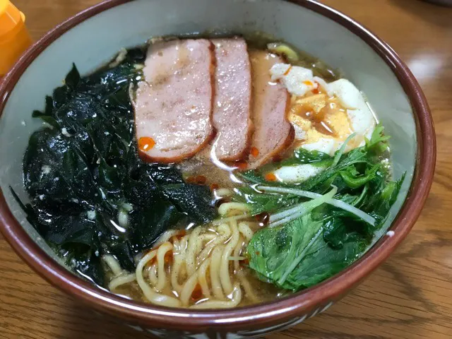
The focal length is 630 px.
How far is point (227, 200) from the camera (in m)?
0.255
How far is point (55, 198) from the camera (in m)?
0.242
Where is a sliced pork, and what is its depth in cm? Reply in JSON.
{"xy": [175, 99], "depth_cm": 28.1}
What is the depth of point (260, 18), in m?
0.295
